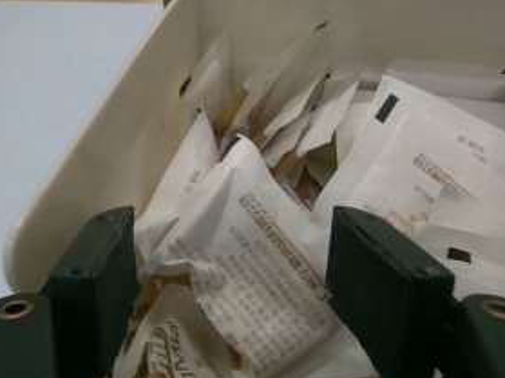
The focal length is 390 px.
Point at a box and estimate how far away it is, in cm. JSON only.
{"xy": [504, 31], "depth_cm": 13.0}
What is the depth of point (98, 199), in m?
0.096
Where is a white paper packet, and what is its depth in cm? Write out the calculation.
Location: (467, 80)
Edge pixels: (452, 95), (454, 64)
Size in pixels = √((454 − 452)² + (95 − 64)²) = 31 px
Real size ≈ 1.1 cm
Distance = focal length × real size ÷ size in pixels = 390 × 1.1 ÷ 31 = 13.8 cm
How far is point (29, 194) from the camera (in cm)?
24.9
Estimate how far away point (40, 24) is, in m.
0.430
